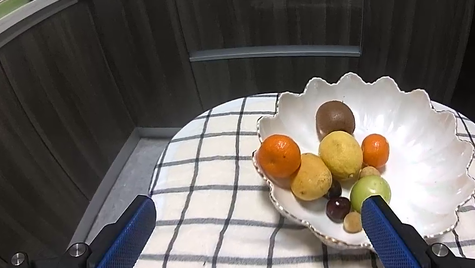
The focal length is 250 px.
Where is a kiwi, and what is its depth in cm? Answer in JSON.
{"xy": [334, 115], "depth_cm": 33.3}
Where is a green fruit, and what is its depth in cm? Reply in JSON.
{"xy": [368, 186], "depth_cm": 24.4}
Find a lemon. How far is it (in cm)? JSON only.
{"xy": [341, 153], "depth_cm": 27.6}
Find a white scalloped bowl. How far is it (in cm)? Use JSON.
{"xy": [427, 168], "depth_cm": 28.8}
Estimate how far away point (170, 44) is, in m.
0.818
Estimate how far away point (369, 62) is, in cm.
76.7
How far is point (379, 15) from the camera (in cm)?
65.9
